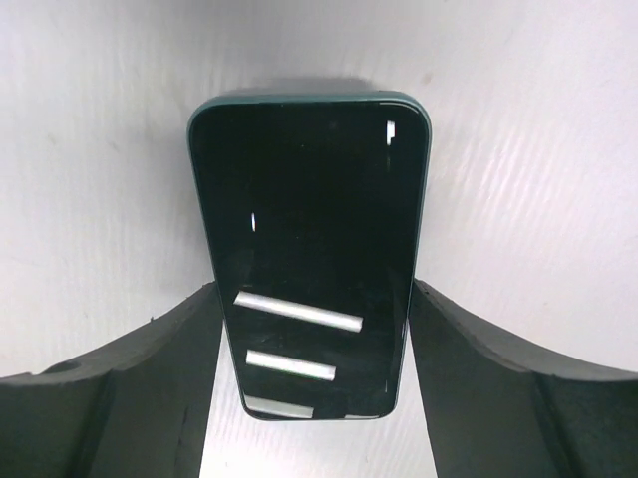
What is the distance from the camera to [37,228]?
0.149 m

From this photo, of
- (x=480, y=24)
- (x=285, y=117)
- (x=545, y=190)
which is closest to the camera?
(x=285, y=117)

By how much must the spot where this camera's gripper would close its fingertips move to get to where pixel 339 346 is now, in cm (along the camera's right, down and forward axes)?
(0.9, 2.3, 0.4)

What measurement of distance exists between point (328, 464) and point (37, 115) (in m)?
0.206

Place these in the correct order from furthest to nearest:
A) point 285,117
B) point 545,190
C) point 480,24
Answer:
point 545,190, point 480,24, point 285,117

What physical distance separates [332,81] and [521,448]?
122 millimetres

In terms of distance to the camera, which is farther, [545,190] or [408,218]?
[545,190]

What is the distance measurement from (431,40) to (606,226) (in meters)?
0.113

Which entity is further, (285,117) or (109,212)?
(109,212)

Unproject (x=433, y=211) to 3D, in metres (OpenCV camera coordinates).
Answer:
(0.046, -0.013, 0.160)

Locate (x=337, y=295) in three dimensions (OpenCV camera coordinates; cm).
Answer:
(0.6, 1.8, 14.2)

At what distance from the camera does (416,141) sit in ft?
0.375

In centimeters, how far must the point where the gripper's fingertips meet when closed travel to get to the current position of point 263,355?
3.5

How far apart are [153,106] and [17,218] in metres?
0.069

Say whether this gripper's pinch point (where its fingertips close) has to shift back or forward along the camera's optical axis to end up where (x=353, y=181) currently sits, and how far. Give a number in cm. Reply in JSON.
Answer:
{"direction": "back", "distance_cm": 2.9}

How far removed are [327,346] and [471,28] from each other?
12.8 centimetres

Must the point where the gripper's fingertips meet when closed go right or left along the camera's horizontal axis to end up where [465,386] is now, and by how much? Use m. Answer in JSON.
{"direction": "right", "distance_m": 0.035}

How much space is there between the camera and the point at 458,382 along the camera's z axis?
94 mm

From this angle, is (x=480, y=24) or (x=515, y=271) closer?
(x=480, y=24)

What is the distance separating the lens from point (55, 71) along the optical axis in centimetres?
13.0

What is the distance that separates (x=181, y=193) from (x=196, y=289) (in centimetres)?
4.1

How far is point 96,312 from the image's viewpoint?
0.163m

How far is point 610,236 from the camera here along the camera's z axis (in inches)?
6.72

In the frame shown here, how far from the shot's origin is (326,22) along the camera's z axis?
0.132 metres

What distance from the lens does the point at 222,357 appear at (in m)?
0.176

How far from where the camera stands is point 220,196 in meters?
0.123

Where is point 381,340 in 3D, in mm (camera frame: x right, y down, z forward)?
(24, 37, 152)
